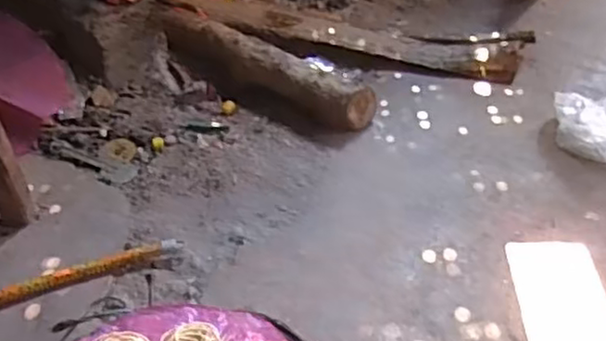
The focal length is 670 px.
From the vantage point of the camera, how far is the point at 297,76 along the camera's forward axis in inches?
50.95

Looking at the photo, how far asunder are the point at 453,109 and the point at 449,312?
1.628ft

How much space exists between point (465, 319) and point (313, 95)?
1.707 ft

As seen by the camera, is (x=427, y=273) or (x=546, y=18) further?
(x=546, y=18)

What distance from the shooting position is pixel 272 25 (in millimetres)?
1526

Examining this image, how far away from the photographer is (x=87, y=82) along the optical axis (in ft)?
4.57

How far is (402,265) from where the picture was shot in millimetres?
1034

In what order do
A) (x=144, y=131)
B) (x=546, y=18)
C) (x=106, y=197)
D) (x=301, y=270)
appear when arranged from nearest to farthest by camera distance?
(x=301, y=270)
(x=106, y=197)
(x=144, y=131)
(x=546, y=18)

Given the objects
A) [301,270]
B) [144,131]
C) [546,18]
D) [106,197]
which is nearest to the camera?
[301,270]

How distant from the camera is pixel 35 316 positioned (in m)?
0.99

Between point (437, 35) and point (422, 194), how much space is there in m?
0.51

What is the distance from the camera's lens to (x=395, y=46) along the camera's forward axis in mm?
1448

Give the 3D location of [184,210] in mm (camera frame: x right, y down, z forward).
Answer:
(-206, 71, 1172)

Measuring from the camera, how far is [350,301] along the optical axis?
987mm

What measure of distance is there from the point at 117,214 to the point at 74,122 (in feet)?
0.96

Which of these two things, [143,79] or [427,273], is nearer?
[427,273]

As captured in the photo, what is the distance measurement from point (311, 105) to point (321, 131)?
0.172 feet

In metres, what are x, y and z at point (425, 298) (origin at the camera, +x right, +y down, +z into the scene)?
(0.179, 0.188, 0.980)

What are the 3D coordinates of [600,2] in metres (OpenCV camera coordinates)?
(0.694, -0.391, 1.591)

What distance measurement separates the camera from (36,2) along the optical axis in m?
1.40

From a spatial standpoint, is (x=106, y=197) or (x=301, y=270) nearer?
(x=301, y=270)

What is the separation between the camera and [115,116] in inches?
54.22

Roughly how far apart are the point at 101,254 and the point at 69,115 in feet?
1.30
